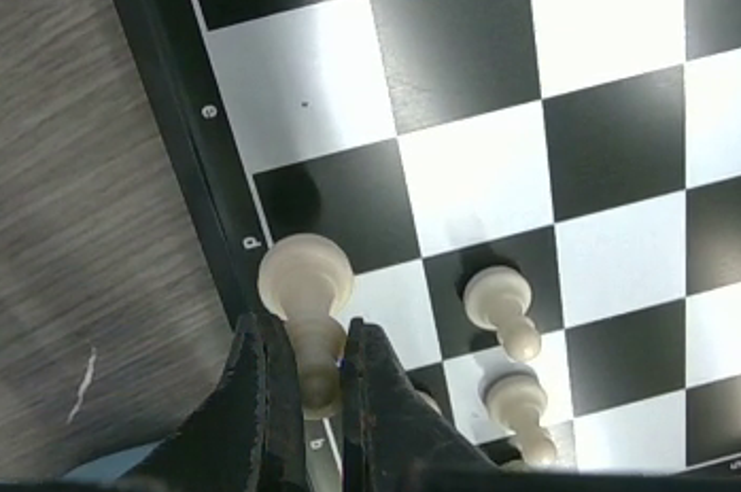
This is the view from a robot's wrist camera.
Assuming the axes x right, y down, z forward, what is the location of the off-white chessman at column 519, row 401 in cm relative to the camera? (4.5, 4.4, 21.0)
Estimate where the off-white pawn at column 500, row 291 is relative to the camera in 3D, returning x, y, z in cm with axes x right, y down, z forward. (3.7, 1.5, 19.1)
